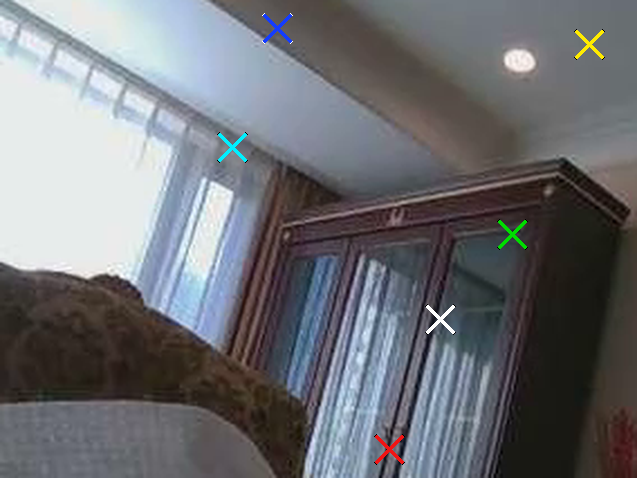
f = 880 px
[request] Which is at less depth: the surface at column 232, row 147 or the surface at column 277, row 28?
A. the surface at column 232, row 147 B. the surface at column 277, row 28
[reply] B.
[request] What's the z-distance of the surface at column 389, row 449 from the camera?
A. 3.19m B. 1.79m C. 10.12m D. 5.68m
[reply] A.
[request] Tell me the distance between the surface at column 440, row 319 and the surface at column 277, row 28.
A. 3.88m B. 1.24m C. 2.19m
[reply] B.
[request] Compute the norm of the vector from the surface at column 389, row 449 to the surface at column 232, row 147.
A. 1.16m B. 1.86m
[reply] B.
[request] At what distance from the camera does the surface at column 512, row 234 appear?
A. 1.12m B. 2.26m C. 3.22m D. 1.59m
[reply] C.
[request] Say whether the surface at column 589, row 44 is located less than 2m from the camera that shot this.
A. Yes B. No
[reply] B.
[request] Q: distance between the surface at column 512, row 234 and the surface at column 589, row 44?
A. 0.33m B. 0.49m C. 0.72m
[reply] C.
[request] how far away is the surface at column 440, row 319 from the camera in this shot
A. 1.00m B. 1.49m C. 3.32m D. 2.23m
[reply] C.
